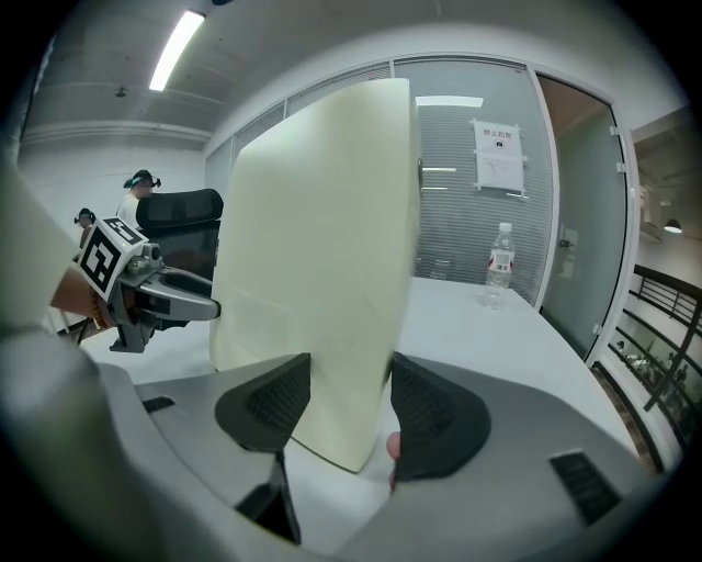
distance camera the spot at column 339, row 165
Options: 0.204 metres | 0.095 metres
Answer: 0.095 metres
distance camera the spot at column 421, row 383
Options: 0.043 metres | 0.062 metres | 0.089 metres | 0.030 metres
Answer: 0.062 metres
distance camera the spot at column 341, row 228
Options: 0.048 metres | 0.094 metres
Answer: 0.094 metres
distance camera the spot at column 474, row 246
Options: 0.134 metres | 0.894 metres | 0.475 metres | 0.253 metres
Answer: 0.894 metres
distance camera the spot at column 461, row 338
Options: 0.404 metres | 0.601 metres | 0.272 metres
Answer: 0.272 metres
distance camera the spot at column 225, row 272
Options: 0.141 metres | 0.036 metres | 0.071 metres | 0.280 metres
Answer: 0.141 metres
